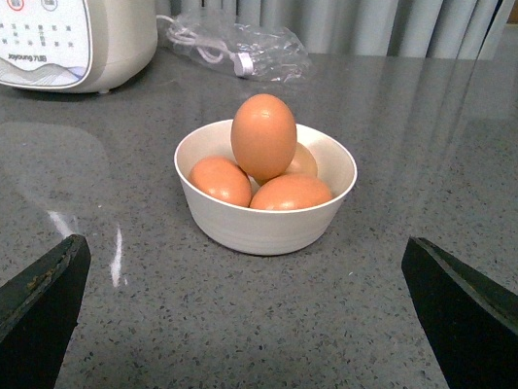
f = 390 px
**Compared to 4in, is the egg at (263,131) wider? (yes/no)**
No.

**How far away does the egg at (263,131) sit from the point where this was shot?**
9.2in.

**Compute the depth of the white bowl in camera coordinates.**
8.8in.

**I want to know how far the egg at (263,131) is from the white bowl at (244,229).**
2.3in.

